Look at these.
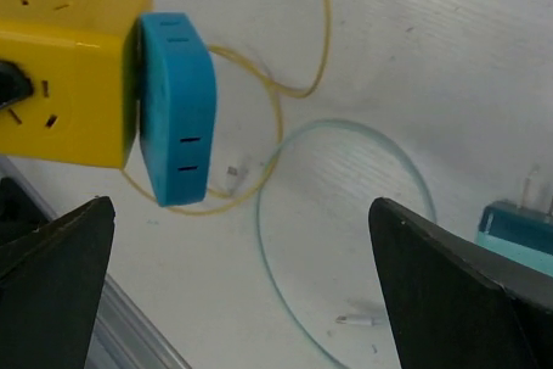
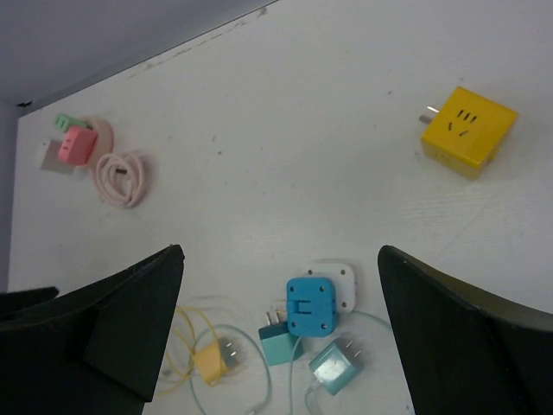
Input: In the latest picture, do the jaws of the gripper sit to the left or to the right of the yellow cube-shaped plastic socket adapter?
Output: Left.
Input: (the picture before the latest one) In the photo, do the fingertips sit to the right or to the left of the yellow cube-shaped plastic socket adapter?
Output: Right.
